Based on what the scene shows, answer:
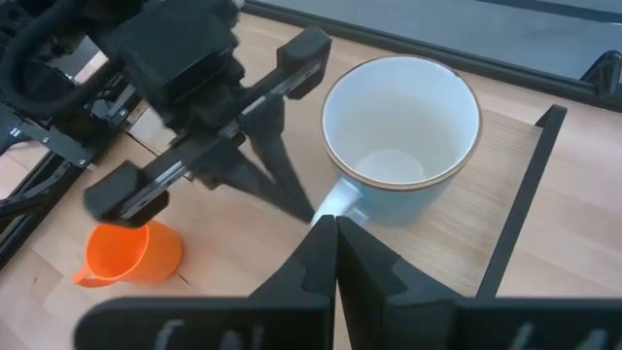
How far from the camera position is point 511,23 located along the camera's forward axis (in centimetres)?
150.0

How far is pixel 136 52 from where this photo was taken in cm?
16.1

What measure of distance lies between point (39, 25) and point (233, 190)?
0.32 meters

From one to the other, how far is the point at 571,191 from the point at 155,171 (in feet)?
1.54

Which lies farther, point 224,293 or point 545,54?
point 545,54

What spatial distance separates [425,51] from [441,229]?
35.6 centimetres

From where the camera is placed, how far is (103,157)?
0.56 meters

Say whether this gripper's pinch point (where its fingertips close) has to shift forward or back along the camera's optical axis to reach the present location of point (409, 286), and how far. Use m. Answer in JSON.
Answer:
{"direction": "back", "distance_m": 0.050}

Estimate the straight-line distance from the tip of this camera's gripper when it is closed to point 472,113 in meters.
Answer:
0.12

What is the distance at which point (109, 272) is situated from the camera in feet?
1.29

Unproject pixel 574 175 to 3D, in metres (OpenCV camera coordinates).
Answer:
(0.341, 0.000, 0.399)

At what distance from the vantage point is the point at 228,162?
198 millimetres

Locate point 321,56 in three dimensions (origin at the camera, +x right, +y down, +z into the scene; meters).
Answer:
(0.009, -0.084, 0.223)

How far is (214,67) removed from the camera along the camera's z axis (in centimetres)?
17.8

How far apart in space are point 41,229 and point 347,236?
25.23 inches

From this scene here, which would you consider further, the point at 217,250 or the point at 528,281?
the point at 217,250

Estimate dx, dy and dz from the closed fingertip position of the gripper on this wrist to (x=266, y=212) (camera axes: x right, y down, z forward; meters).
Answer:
(-0.070, 0.035, 0.354)

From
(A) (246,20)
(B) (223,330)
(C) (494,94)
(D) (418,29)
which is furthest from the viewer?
(D) (418,29)

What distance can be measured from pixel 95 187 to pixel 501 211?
299 mm

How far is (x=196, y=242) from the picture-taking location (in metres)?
0.46

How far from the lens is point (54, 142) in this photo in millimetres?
544

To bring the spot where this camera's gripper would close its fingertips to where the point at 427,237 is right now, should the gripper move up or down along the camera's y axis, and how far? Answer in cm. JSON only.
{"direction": "down", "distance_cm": 3.4}

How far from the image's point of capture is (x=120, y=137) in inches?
22.62

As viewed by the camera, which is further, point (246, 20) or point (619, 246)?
point (246, 20)

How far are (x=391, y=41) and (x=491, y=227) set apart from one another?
37.9 cm

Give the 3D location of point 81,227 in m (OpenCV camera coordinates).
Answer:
(-0.371, 0.085, 0.512)

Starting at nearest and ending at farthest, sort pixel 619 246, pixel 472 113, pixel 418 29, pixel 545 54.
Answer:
pixel 472 113
pixel 619 246
pixel 545 54
pixel 418 29
